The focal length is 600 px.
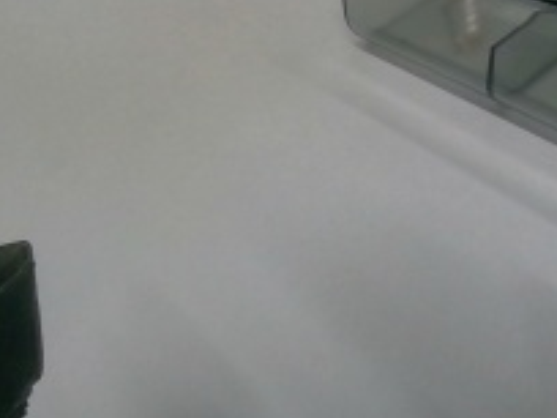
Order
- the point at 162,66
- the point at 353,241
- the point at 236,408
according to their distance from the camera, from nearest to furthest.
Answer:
the point at 236,408
the point at 353,241
the point at 162,66

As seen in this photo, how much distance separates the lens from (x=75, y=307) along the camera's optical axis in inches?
6.63

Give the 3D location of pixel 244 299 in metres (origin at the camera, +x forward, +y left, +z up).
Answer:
(0.160, 0.009, -0.025)

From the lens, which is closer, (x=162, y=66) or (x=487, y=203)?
(x=487, y=203)

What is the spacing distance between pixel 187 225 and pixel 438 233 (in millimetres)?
74

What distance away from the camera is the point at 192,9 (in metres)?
0.265

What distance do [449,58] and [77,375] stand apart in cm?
14.2

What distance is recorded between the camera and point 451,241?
16.1 centimetres

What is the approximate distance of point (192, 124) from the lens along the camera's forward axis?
0.213 metres

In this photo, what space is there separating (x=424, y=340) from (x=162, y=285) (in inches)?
2.90

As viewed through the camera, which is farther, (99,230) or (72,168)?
(72,168)

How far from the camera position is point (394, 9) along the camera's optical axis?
0.623 feet

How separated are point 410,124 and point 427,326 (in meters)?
0.074

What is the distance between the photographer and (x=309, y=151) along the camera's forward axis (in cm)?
19.4

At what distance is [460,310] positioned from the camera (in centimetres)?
14.8

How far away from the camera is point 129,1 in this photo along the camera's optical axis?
280mm

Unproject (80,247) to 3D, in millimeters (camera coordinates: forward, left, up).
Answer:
(183, 62, -12)

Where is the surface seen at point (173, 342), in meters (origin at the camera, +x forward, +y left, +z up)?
(0.155, 0.028, -0.035)

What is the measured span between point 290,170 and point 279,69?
5.3cm

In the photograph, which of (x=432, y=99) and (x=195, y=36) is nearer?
(x=432, y=99)

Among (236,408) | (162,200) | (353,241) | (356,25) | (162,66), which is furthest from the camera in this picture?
(162,66)

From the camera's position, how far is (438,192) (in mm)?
173

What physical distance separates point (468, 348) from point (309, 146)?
8.4 cm
